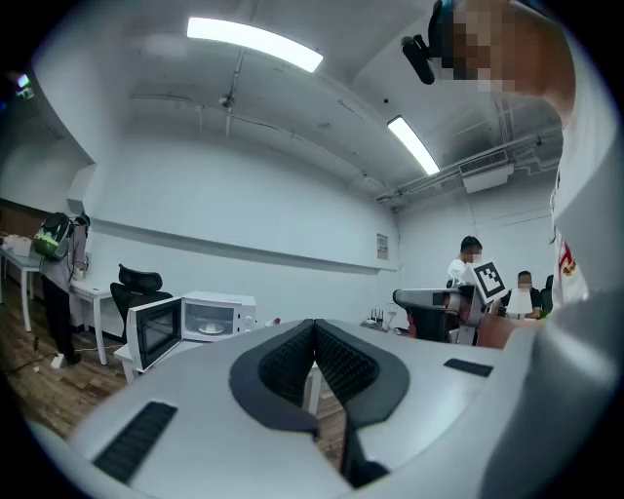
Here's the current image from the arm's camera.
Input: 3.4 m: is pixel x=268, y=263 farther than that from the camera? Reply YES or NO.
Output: NO
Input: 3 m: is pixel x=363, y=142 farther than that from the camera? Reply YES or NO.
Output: NO
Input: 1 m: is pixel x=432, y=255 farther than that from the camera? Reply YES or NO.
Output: YES
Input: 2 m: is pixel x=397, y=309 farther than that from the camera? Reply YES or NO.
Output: YES
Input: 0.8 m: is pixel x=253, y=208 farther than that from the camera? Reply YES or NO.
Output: YES
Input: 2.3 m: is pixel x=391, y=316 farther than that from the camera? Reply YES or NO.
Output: YES
